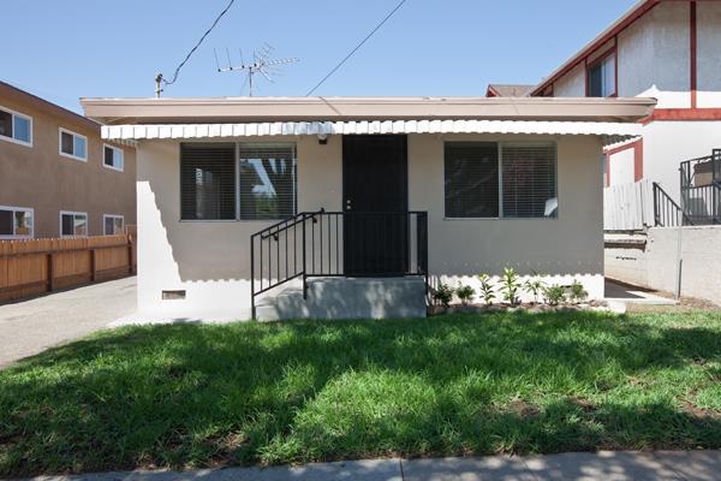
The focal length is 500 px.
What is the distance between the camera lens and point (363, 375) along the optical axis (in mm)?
4238

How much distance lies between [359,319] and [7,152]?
469 inches

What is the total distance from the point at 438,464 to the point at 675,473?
52.9 inches

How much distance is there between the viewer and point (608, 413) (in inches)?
139

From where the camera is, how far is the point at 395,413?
353cm

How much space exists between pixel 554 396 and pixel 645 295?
6.31 meters

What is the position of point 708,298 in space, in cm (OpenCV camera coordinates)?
(564, 94, 816)

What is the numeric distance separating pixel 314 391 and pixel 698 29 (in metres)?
12.7

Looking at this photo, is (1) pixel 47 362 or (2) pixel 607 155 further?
(2) pixel 607 155

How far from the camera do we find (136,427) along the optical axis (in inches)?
135

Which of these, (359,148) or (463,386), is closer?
(463,386)

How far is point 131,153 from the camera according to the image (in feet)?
66.9

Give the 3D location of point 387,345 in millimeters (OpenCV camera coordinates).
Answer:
(279, 1085, 5199)

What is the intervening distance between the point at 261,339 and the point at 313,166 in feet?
11.2

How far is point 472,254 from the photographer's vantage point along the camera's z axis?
8117 millimetres

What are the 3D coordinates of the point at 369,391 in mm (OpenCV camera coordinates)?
(69, 1162, 3883)

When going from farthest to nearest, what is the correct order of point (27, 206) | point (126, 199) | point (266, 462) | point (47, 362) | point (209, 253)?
1. point (126, 199)
2. point (27, 206)
3. point (209, 253)
4. point (47, 362)
5. point (266, 462)

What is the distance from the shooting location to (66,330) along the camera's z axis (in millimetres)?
7121

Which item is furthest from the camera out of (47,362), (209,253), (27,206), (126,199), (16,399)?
(126,199)

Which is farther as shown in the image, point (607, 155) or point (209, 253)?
point (607, 155)

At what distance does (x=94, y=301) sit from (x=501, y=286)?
7721 millimetres

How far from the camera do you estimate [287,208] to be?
8125 millimetres

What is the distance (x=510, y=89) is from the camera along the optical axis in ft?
75.5
